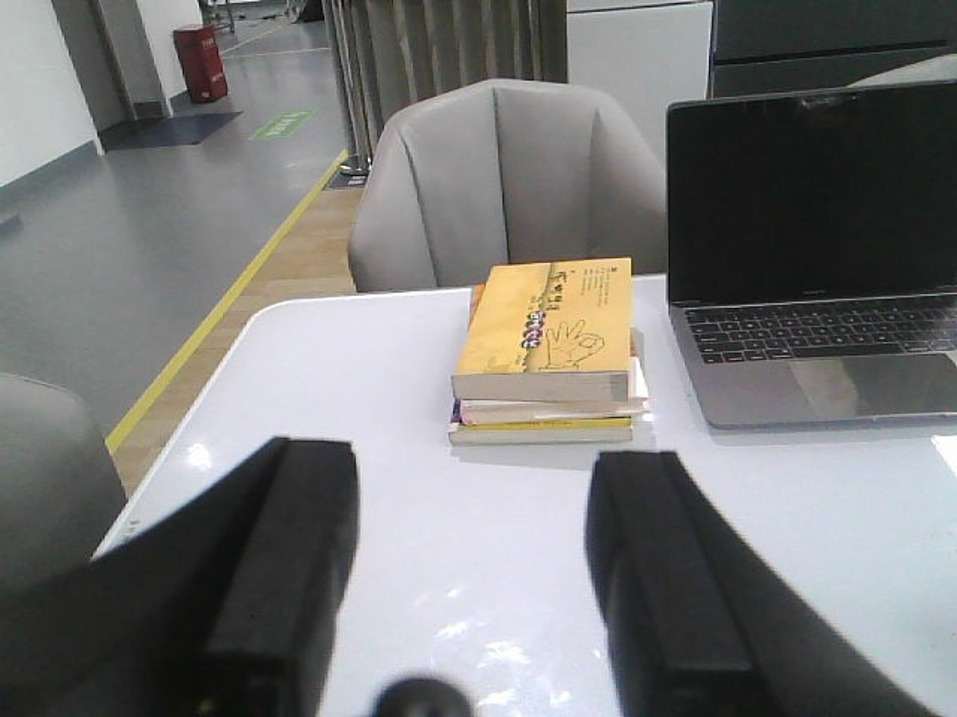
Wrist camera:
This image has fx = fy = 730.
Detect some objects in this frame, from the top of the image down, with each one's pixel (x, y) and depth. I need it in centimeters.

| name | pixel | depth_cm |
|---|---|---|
| gray armchair | [467, 181] | 110.6 |
| laptop | [812, 251] | 74.8 |
| yellow book | [546, 332] | 64.3 |
| yellow book | [615, 429] | 60.1 |
| gray armchair | [62, 490] | 71.6 |

